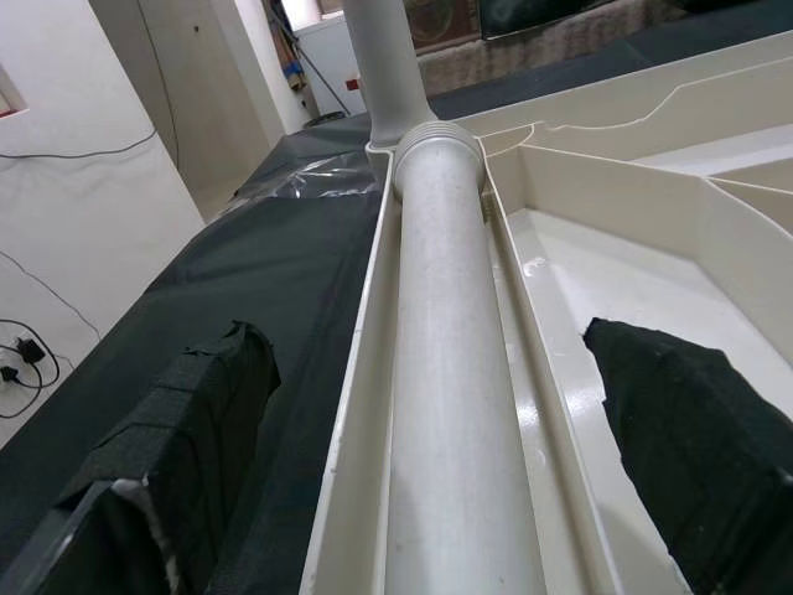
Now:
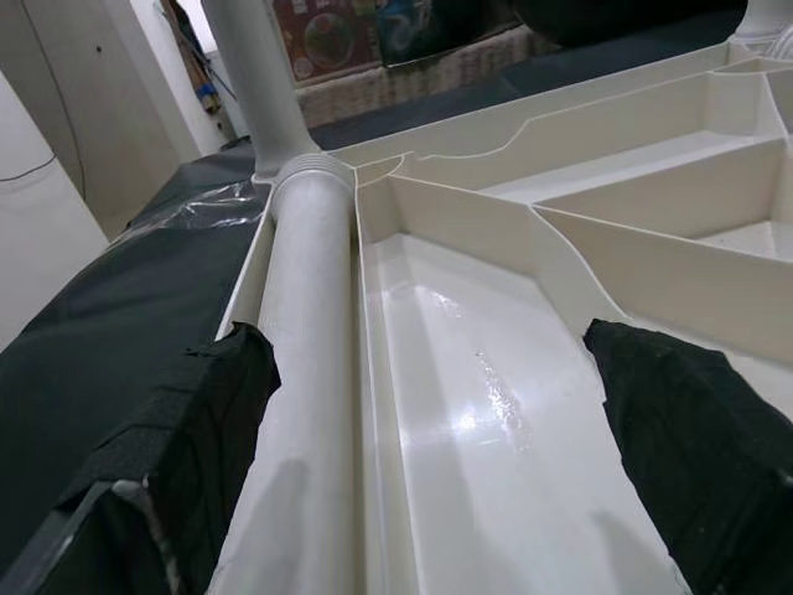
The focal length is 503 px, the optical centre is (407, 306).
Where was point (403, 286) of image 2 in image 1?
[539, 264]
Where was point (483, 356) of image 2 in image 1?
hidden
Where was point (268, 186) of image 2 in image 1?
[384, 155]
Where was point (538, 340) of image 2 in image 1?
[715, 330]
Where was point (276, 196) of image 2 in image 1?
[401, 164]
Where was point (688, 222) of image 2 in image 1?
out of view
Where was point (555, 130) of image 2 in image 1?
[710, 98]
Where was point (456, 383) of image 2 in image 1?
hidden
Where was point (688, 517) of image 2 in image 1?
on the gripper
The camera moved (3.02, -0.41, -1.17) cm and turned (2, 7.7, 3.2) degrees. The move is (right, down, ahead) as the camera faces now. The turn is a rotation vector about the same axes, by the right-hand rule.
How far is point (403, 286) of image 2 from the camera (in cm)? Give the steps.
Match in image 1: (539, 264)
Lens distortion: small
Without the rotation = (539, 264) rotated by (-2, -7.7, -3.2) degrees = (467, 277)
Shift in x = 467 − 403 = 64 px
Pixels from centre = 467 − 407 = 60 px
Depth = (focal length × move right − pixels from centre × move ahead) ÷ shift = (503 × 3.02 − 60 × (-1.17)) ÷ 64 = (1519.06 − (-70.2)) ÷ 64 = 1589.26 ÷ 64 = 24.8 cm
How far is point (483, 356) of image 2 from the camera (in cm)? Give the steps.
Match in image 1: hidden, so can't triangulate
Depth ≈ 19.2 cm
